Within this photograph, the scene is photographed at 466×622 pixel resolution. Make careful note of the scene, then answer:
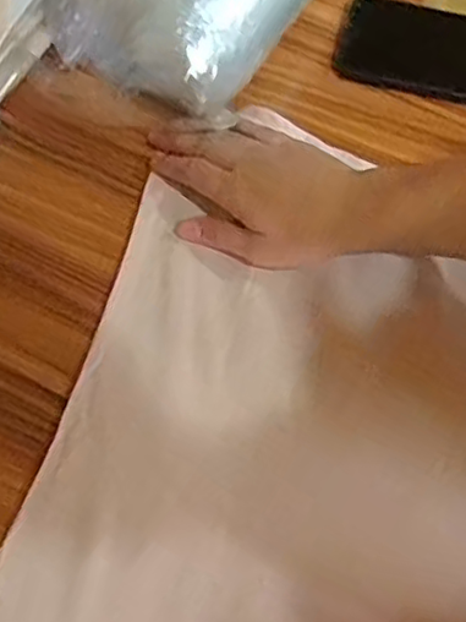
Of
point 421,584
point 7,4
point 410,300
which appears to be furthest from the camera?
point 7,4

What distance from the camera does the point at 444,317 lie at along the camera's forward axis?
0.517m

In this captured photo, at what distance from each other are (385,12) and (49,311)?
36.3 cm

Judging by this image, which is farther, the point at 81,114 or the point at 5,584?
the point at 81,114

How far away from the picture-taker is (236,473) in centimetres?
50.4

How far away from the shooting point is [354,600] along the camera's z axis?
1.542 feet

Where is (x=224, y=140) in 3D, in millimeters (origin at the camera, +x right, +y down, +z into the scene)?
(-6, -129, 560)

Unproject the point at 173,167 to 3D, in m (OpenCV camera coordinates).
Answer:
(-0.045, -0.109, 0.566)

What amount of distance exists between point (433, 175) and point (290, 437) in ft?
0.658

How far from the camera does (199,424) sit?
20.38 inches

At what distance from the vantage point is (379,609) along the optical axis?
46.6cm

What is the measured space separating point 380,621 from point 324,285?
0.748 feet

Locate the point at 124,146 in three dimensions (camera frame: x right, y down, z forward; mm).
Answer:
(-85, -130, 590)

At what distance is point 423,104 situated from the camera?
0.584 metres

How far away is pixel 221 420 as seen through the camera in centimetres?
51.6

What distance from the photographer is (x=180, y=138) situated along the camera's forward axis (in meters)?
0.570

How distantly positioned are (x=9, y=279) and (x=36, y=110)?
0.477ft

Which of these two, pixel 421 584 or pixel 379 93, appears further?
pixel 379 93

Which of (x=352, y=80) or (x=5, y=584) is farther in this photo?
(x=352, y=80)

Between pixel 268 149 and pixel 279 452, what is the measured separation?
0.219 m

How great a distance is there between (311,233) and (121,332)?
0.159m

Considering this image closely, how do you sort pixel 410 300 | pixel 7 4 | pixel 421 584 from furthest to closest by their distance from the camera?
pixel 7 4, pixel 410 300, pixel 421 584

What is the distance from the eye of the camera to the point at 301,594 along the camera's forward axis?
0.476m
